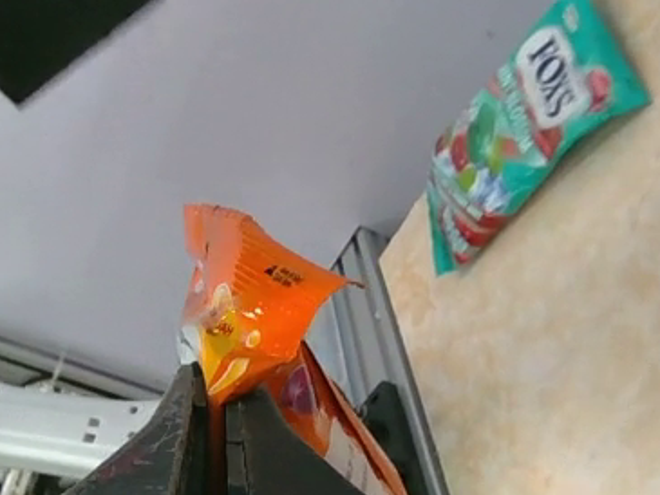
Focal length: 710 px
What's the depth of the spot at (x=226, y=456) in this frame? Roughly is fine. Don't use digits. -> Ninety-three millimetres.
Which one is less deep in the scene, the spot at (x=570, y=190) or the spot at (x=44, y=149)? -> The spot at (x=570, y=190).
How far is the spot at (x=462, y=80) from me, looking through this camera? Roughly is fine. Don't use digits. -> Six hundred forty-eight millimetres.
